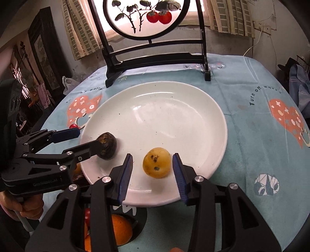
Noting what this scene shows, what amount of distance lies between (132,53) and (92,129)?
983mm

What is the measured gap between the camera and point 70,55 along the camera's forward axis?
1025mm

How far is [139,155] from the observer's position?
0.604 feet

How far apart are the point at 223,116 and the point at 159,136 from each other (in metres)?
0.108

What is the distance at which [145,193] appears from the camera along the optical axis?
13.4 centimetres

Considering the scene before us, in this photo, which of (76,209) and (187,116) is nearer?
(76,209)

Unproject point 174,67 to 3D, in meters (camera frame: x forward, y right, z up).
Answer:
(0.388, 0.076, 0.213)

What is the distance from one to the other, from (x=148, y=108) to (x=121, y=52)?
0.889 ft

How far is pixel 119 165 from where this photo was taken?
0.178 meters

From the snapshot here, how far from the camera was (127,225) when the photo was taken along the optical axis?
10.2 cm

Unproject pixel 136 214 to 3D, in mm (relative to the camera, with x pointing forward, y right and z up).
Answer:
(128, -23, -119)

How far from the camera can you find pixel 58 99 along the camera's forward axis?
134.5 centimetres

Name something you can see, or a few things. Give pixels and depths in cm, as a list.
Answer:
- white plate [164, 108]: 24.3 cm
- yellow spotted fruit [157, 165]: 13.2 cm
- dark brown fruit [107, 143]: 18.1 cm

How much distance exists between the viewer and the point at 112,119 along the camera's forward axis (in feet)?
0.832

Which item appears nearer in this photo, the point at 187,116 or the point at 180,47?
the point at 187,116

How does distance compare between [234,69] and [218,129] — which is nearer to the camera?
[218,129]

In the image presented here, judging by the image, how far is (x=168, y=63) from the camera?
14.08 inches

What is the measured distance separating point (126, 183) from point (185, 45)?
3.340 ft
